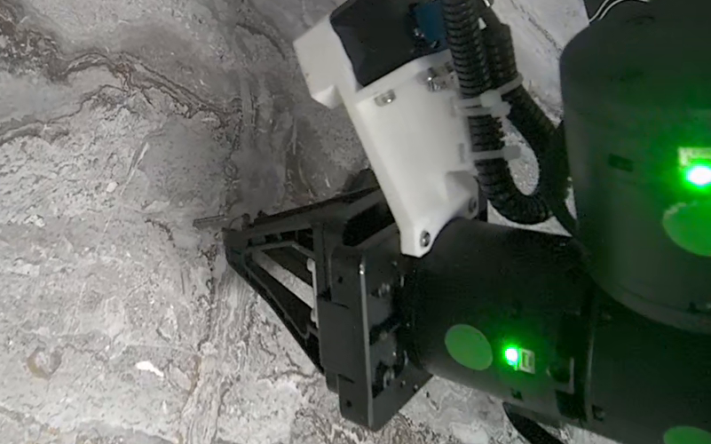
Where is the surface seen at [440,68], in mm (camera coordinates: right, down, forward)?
(29, -53, 237)

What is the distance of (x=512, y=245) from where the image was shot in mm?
233

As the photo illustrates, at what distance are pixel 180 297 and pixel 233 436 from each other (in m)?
0.067

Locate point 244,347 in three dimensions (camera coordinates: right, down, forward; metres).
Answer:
(-0.057, 0.059, 0.306)

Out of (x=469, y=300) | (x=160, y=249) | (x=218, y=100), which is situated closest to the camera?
(x=469, y=300)

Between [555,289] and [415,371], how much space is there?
0.063m

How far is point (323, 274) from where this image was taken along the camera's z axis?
0.234 meters

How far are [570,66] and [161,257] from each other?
184 millimetres

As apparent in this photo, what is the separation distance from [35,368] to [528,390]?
0.575 ft

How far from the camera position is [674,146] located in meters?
0.155

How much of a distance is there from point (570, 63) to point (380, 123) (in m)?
0.067

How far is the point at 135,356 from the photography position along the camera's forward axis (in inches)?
10.11

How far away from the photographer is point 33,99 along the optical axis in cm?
23.2

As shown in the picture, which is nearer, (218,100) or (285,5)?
(218,100)

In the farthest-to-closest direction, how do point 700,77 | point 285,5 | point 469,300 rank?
point 285,5
point 469,300
point 700,77

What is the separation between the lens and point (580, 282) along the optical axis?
8.57 inches

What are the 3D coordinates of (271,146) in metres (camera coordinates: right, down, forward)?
(-0.048, -0.041, 0.344)

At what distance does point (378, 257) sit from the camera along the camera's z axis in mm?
223

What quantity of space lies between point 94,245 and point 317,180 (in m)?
0.155

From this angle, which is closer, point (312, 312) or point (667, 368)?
point (667, 368)

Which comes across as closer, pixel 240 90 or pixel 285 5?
pixel 240 90

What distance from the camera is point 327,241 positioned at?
23.3 cm

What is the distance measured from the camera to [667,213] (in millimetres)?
164
